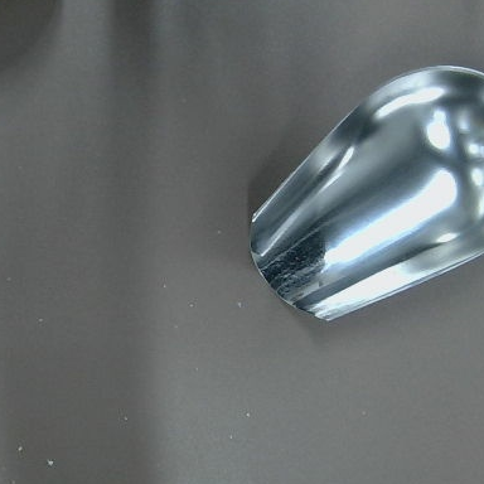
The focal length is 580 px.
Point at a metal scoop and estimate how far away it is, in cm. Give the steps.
Pixel: (396, 192)
Edges: (379, 87), (463, 263)
Apparent span = √((463 − 379)² + (263 − 87)²) = 195 px
Physical span ≈ 10.1 cm
Distance = focal length × physical span / apparent span = 580 × 10.1 / 195 = 30.0 cm
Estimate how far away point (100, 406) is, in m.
0.332
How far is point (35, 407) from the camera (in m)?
0.333
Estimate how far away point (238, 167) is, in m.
0.326
